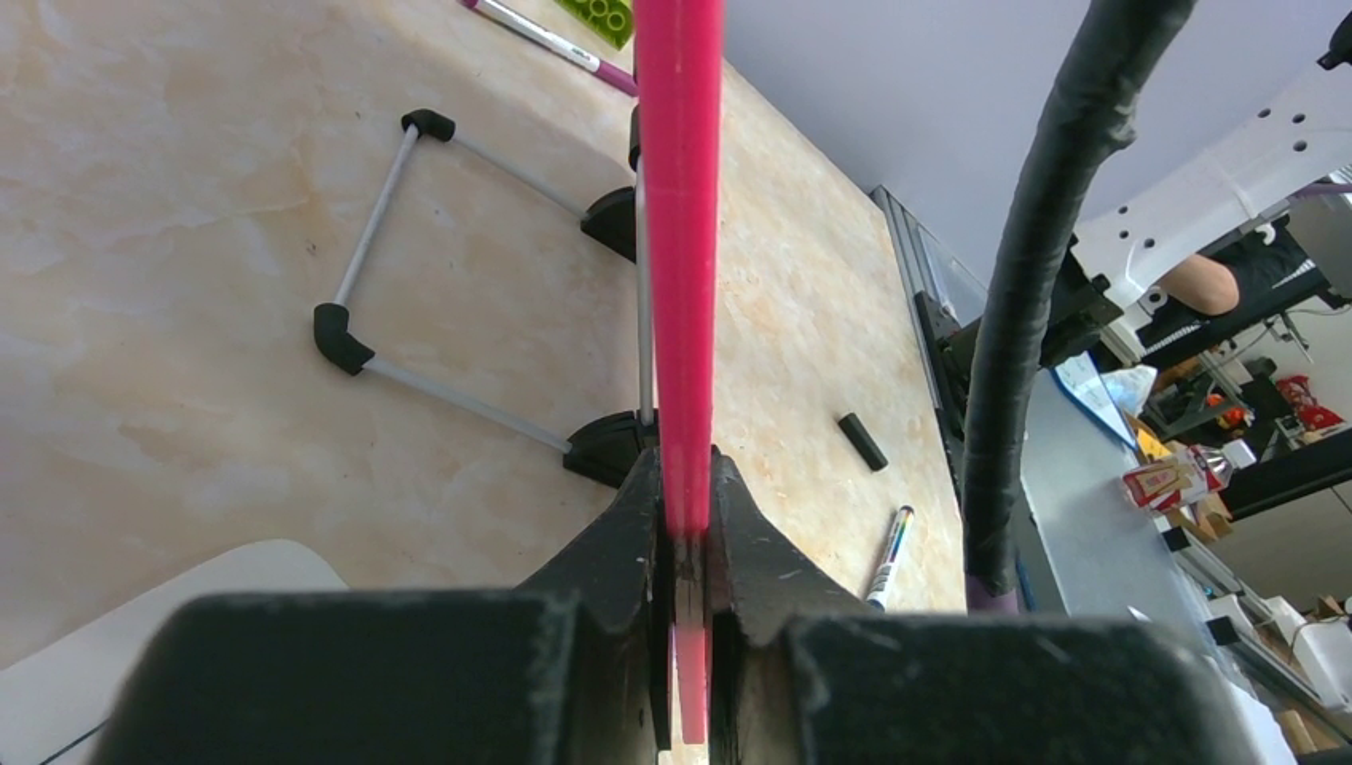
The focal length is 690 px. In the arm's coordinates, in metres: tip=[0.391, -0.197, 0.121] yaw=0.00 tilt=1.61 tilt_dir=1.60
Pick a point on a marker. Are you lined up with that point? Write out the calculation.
Marker: at (608, 72)
Going straight down, the gripper lands at: (475, 634)
Gap right in the image ≈ 0.007 m
Gap up in the image ≈ 0.407 m
Image right, in the arm's axes = (cos(yaw), sin(yaw)) = (cos(0.00), sin(0.00)) = (1.000, 0.000)
Image up, in the arm's axes = (-sin(yaw), cos(yaw)) = (0.000, 1.000)
Move = gap right × image right + gap up × image up = 0.007 × (1.000, 0.000) + 0.407 × (0.000, 1.000) = (0.007, 0.407) m
Goal = tip + move = (0.391, -0.197) + (0.007, 0.407) = (0.398, 0.210) m
Length of the move = √(0.007² + 0.407²) = 0.407 m
Lined up (within 0.02 m)? 0.407 ≥ 0.02, so no
